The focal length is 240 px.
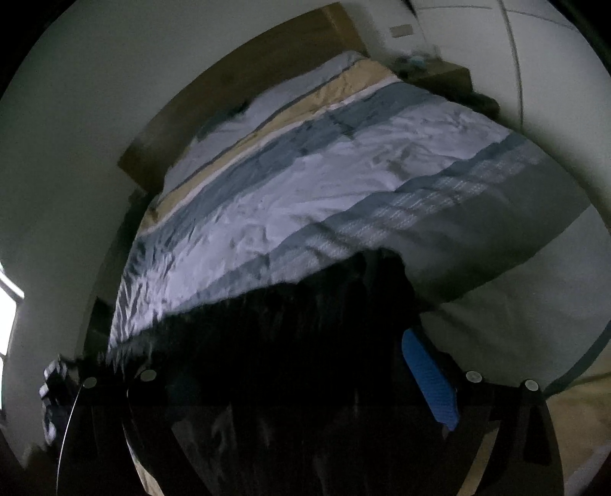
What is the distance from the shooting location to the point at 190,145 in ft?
4.066

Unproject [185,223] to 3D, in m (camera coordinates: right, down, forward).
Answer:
(-0.531, -0.153, 0.886)

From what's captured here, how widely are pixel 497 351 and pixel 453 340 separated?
67 mm

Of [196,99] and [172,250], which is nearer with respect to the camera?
[172,250]

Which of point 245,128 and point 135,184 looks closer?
point 245,128

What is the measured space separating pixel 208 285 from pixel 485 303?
1.967 feet

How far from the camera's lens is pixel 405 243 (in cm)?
36.2

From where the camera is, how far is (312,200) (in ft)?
1.776

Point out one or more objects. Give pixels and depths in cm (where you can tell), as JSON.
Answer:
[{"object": "window", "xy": [7, 305]}, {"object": "bedside table", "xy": [439, 72]}, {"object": "wooden headboard", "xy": [243, 76], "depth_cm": 103.1}]

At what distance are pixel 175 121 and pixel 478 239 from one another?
5.449ft

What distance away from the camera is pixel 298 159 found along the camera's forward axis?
2.268ft

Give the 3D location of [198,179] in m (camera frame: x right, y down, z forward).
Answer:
(-0.599, -0.428, 1.102)

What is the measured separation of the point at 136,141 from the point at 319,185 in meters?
1.524

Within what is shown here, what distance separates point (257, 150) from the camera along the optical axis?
3.006 ft

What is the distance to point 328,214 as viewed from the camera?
48.6 centimetres

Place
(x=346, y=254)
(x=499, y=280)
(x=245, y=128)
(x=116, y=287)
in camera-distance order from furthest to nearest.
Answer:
(x=116, y=287) → (x=245, y=128) → (x=346, y=254) → (x=499, y=280)

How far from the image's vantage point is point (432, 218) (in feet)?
1.170

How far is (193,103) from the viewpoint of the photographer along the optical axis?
1088mm
